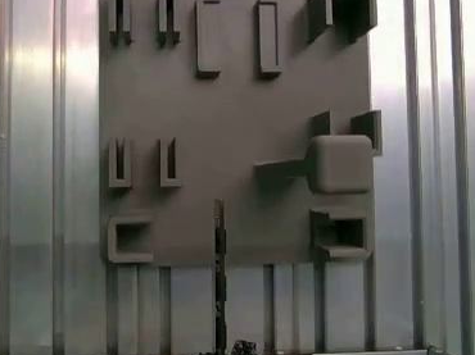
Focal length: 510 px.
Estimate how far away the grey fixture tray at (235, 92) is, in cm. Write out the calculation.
Actual span ≈ 19.9 cm
Edge pixels: (100, 123), (378, 121)
Span in the image = sqrt((378 - 100)^2 + (123 - 121)^2) = 278 px
Distance from the camera = focal length * actual span / span in the image = 510 * 19.9 / 278 = 36.5 cm
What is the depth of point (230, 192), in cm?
38.1
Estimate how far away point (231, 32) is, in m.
0.39
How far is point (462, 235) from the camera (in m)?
0.40
